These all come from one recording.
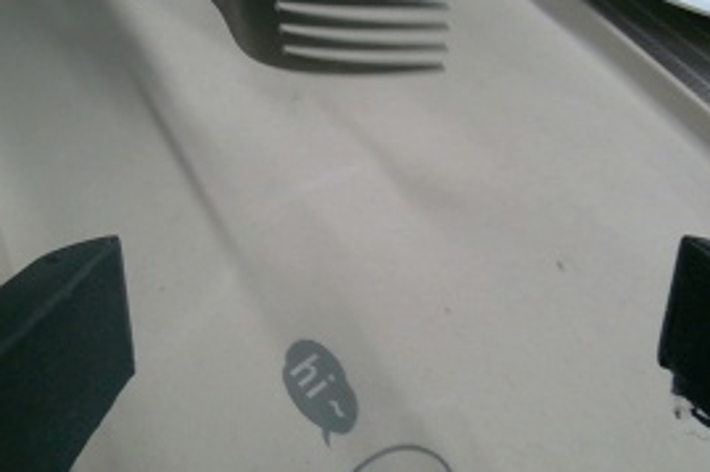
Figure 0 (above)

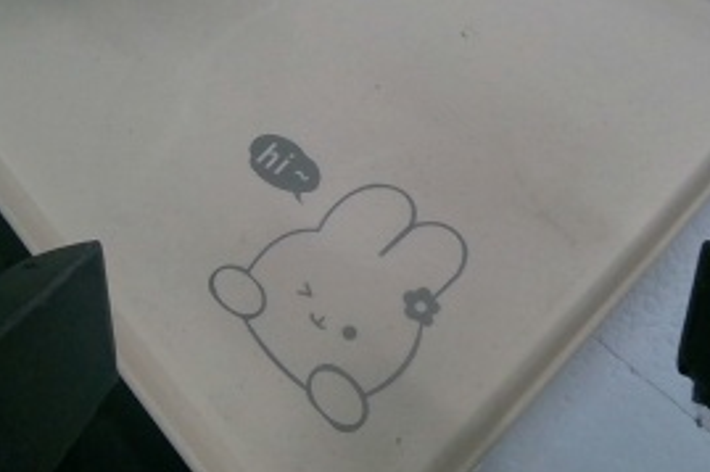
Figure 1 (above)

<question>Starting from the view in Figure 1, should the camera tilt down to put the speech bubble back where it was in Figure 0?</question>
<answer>No</answer>
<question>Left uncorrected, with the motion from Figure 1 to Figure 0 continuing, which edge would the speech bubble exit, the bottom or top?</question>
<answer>Bottom</answer>
